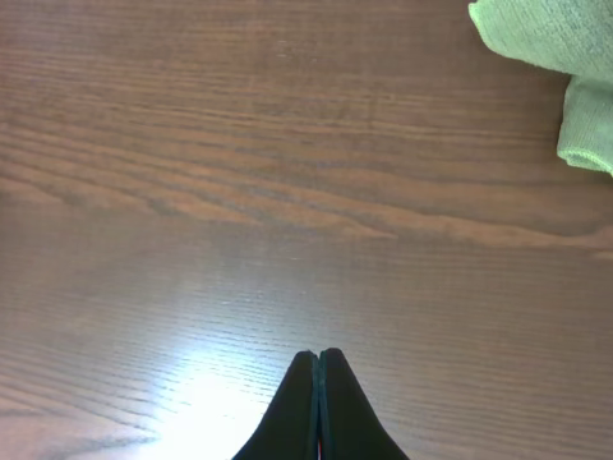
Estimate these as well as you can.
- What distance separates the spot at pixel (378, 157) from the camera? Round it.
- roughly 32 centimetres
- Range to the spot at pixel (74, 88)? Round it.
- roughly 37 centimetres
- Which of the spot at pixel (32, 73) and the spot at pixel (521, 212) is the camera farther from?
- the spot at pixel (32, 73)
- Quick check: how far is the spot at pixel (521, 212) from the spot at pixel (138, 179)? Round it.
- roughly 31 centimetres
